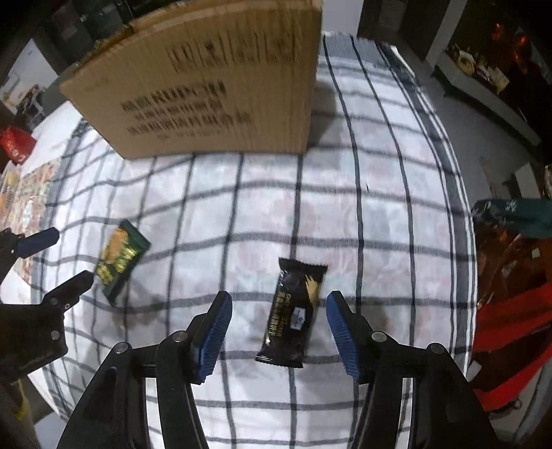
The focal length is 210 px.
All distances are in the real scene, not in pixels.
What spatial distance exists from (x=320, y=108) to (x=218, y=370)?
12.05 inches

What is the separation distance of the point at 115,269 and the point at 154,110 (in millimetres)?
163

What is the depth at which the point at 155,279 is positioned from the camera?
0.602 ft

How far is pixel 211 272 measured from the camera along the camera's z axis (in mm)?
184

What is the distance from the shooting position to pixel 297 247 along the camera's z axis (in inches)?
7.35

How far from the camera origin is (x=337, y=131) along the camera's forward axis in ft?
0.704

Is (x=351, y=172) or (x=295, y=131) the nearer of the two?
(x=295, y=131)

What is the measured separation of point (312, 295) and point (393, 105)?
277 millimetres

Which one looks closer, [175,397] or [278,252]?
[175,397]

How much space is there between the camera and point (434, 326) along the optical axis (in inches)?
6.39

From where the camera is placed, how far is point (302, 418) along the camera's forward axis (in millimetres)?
149

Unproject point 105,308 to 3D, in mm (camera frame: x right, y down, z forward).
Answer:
(-203, 83, 176)

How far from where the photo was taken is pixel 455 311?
6.42 inches

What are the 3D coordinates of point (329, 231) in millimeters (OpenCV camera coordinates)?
(46, -6, 189)

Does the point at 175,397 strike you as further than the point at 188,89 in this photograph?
No

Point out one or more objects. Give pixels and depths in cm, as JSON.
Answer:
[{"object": "checked desk", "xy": [380, 207], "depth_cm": 19.2}, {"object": "slim black foil bar", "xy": [293, 314], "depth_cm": 16.6}]

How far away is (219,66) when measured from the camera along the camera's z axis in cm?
10.1

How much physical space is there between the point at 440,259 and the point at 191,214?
0.858ft
